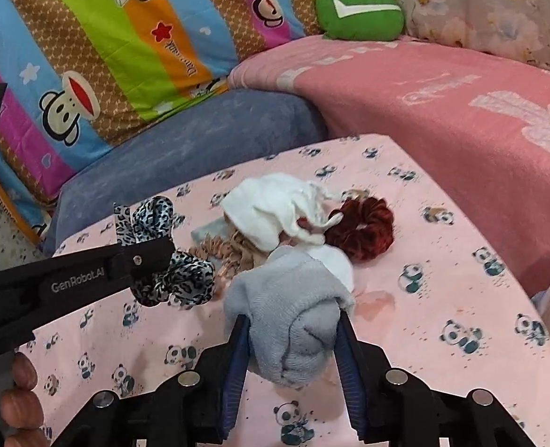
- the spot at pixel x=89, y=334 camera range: 283 mm
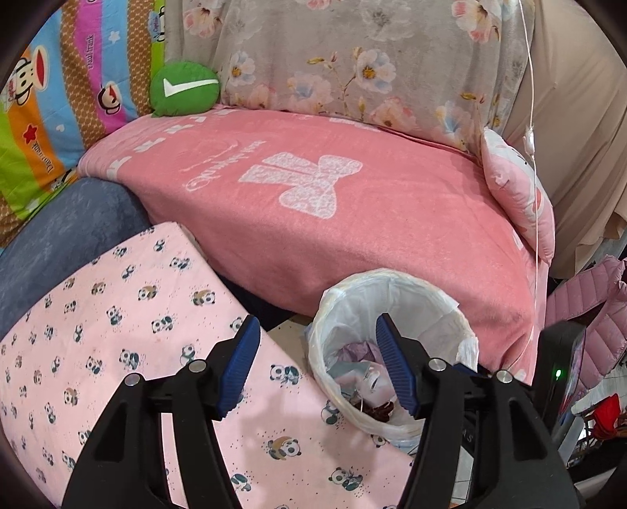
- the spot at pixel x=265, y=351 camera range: 276 mm
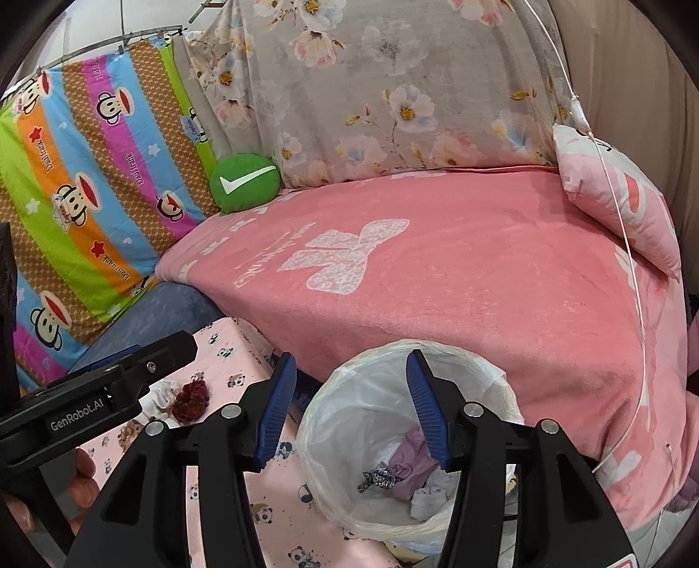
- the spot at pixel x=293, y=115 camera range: 886 mm
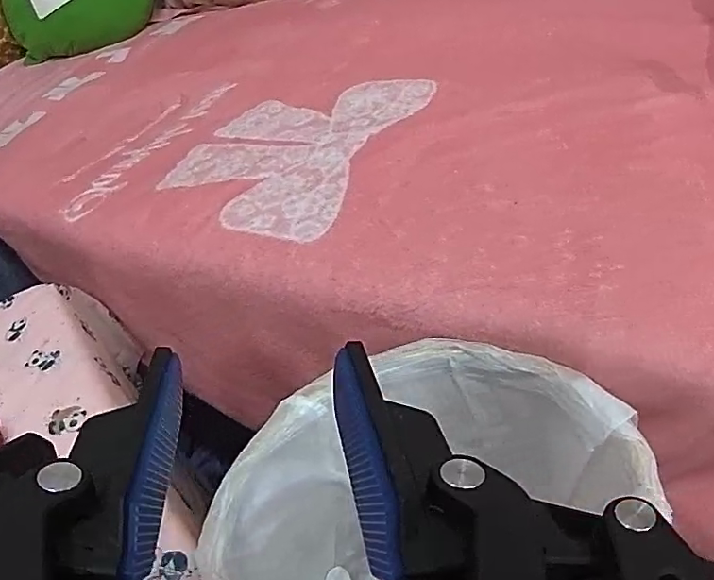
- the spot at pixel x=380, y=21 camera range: 763 mm
